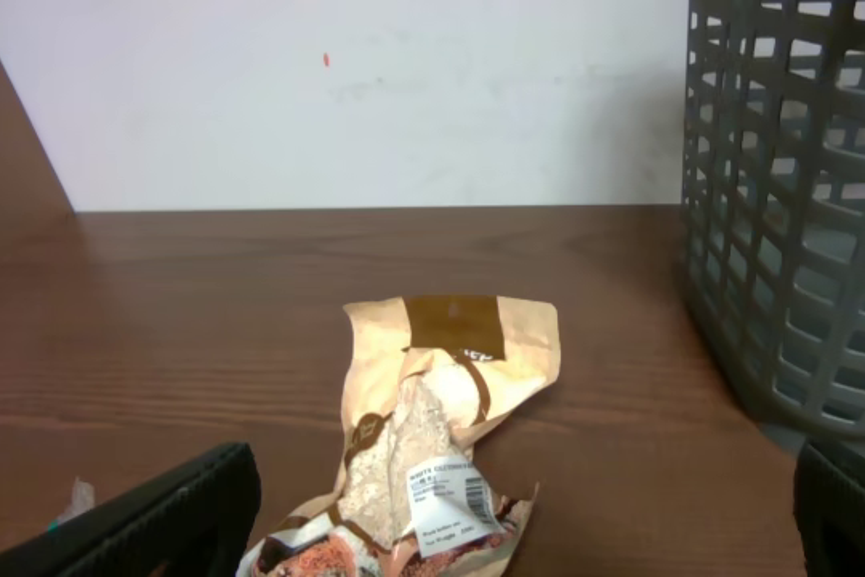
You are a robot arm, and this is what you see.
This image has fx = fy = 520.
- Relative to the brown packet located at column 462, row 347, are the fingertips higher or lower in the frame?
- Lower
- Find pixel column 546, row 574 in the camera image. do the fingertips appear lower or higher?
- Higher
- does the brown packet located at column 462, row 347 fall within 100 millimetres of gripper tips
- No
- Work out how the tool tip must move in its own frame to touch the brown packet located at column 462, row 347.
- 26 millimetres left; 110 millimetres down; 217 millimetres forward
